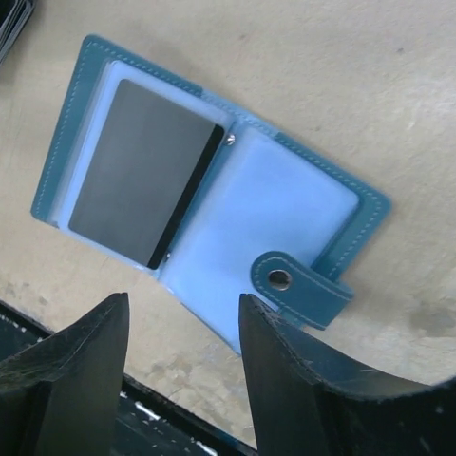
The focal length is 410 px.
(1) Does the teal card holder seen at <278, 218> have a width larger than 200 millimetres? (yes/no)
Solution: no
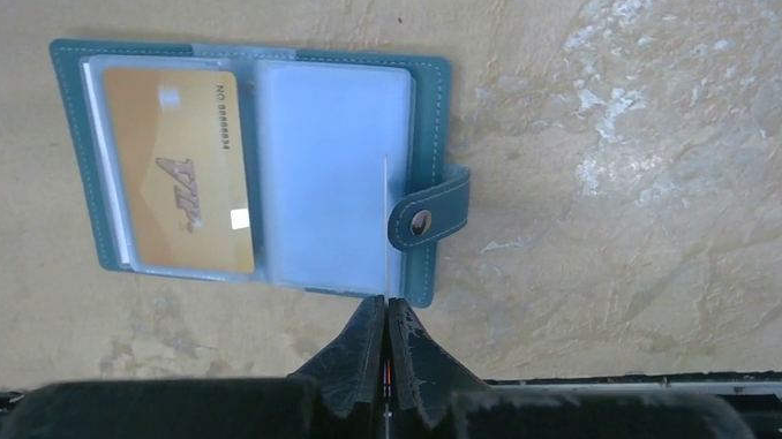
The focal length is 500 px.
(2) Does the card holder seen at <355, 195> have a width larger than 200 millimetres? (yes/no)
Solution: no
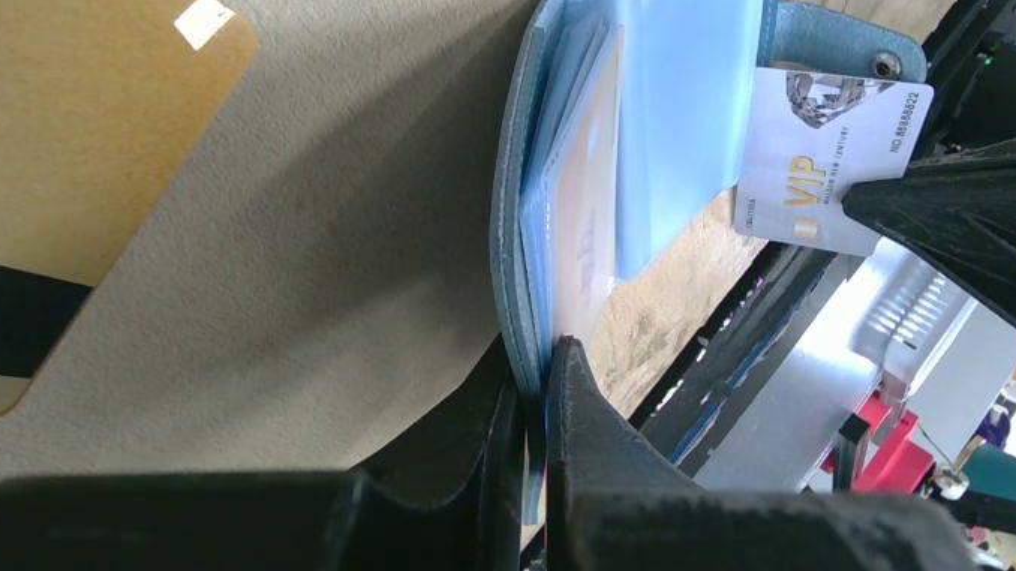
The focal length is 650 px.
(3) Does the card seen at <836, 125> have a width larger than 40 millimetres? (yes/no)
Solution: yes
